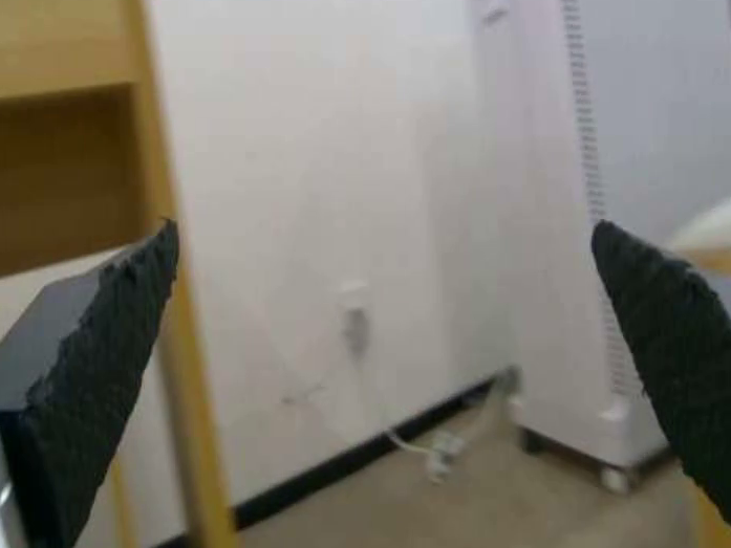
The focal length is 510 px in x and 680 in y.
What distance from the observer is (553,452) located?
4.141 ft

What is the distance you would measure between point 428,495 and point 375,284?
1.498 ft

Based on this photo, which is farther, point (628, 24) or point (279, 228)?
point (279, 228)

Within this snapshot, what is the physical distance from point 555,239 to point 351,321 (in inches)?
22.65

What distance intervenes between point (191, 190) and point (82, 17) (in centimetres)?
74.3

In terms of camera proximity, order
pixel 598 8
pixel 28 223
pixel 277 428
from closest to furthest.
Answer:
1. pixel 28 223
2. pixel 598 8
3. pixel 277 428

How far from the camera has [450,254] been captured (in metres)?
1.600

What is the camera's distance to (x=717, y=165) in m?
1.152

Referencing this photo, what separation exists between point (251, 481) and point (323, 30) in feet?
3.046

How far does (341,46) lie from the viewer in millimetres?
1426

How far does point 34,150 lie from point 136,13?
0.399 meters

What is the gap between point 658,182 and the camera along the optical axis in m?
1.075

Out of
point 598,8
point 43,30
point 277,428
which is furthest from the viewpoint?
point 277,428

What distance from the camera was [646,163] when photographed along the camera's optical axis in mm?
1062

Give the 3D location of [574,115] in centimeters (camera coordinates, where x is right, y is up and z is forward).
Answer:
(40.7, 23.4, 100.0)

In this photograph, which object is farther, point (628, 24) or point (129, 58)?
point (628, 24)

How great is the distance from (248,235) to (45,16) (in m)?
0.818

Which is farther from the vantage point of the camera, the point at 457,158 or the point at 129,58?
the point at 457,158

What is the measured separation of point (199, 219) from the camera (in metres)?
1.235

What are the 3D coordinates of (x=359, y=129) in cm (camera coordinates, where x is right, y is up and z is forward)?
(-2.1, 31.3, 145.1)

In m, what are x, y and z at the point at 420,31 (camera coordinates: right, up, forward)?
(0.167, 0.566, 1.563)

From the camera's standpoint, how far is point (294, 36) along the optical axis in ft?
4.448

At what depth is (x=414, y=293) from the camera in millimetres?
1533
